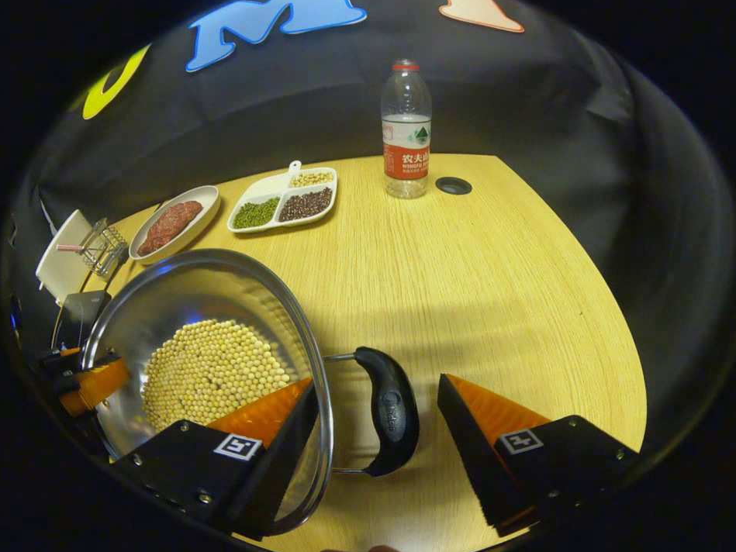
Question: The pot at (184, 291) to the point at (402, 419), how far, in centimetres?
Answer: 23.2

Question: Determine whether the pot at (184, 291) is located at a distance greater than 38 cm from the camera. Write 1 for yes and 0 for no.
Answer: 0

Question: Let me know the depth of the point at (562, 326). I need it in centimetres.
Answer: 16.8

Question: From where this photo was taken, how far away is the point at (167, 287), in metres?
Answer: 0.192

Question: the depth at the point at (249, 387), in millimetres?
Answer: 168

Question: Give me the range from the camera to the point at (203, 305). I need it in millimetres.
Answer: 209

